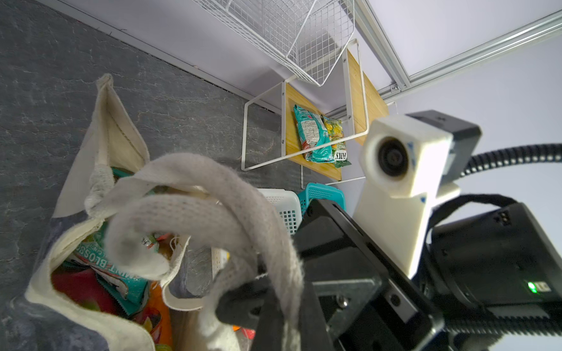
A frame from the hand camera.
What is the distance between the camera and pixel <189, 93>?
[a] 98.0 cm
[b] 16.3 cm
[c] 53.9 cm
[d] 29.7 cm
c
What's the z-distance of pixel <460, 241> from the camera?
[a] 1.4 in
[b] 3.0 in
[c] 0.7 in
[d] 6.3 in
d
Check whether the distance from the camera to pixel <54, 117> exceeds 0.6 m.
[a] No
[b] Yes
a
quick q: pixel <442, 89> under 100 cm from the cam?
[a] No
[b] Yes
b
